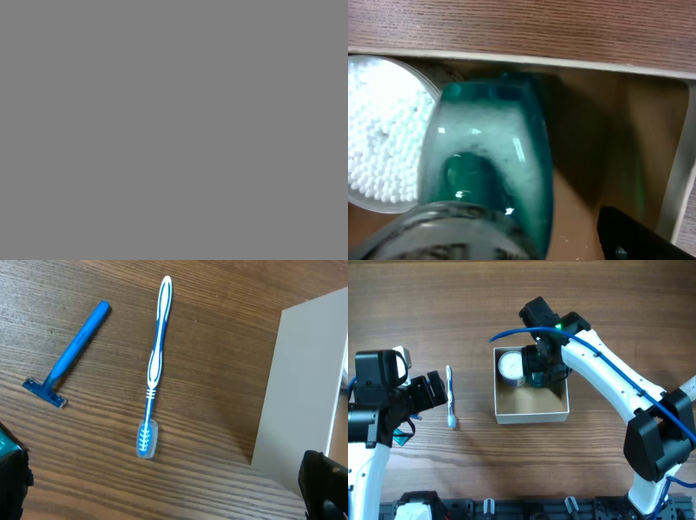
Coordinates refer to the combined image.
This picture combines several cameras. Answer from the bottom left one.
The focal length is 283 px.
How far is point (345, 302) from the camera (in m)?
0.234
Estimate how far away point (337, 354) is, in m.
0.228
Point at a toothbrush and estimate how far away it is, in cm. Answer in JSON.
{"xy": [155, 364], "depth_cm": 28.7}
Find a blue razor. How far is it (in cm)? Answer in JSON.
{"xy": [73, 348], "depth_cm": 26.6}
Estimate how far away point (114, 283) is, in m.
0.291
